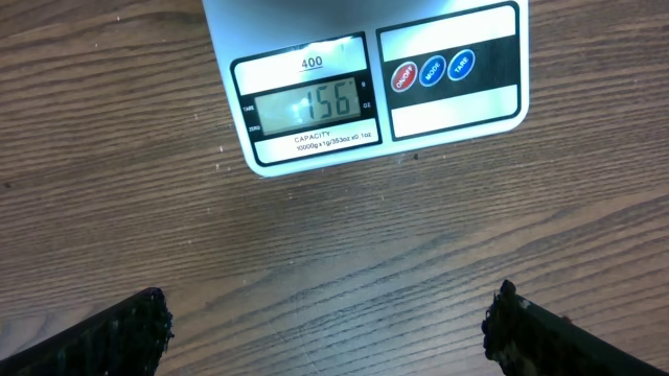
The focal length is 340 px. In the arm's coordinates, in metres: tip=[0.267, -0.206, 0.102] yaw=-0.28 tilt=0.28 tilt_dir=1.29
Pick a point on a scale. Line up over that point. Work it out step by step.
Scale: at (366, 78)
Where the gripper would land: (335, 212)
Gap right in the image ≈ 0.015 m
Gap up in the image ≈ 0.074 m
Image right, in the arm's axes = (cos(yaw), sin(yaw)) = (cos(-0.28), sin(-0.28)) = (0.961, -0.276)
Image up, in the arm's axes = (-sin(yaw), cos(yaw)) = (0.276, 0.961)
Move = gap right × image right + gap up × image up = 0.015 × (0.961, -0.276) + 0.074 × (0.276, 0.961) = (0.035, 0.067) m
Target = tip + move = (0.267, -0.206) + (0.035, 0.067) = (0.302, -0.139) m
Distance to move = √(0.035² + 0.067²) = 0.076 m
Lined up before the move (within 0.02 m)? 0.076 ≥ 0.02, so no
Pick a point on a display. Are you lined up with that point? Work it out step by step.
Display: at (317, 104)
Where the gripper would land: (335, 212)
Gap right in the image ≈ -0.009 m
Gap up in the image ≈ 0.062 m
Image right, in the arm's axes = (cos(yaw), sin(yaw)) = (cos(-0.28), sin(-0.28)) = (0.961, -0.276)
Image up, in the arm's axes = (-sin(yaw), cos(yaw)) = (0.276, 0.961)
Move = gap right × image right + gap up × image up = -0.009 × (0.961, -0.276) + 0.062 × (0.276, 0.961) = (0.008, 0.062) m
Target = tip + move = (0.267, -0.206) + (0.008, 0.062) = (0.275, -0.144) m
Distance to move = √(0.008² + 0.062²) = 0.063 m
Lined up (within 0.02 m)? 0.063 ≥ 0.02, so no
